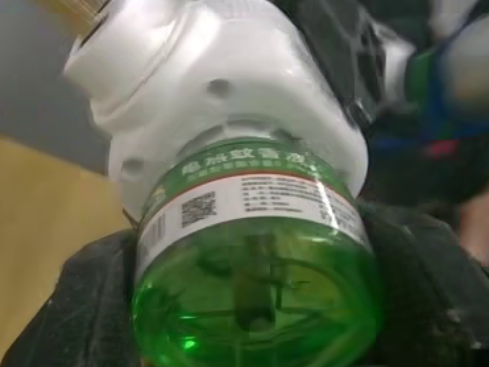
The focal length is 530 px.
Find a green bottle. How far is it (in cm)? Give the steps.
Pixel: (293, 321)
Endpoints: (137, 266), (376, 266)
Apparent size = 376 − 137 = 239 px
True size ≈ 3.7 cm
Depth = focal length × true size ÷ apparent size = 530 × 3.7 ÷ 239 = 8.2 cm
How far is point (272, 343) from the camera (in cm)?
9.0
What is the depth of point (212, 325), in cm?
8.6
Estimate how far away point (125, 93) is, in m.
0.104
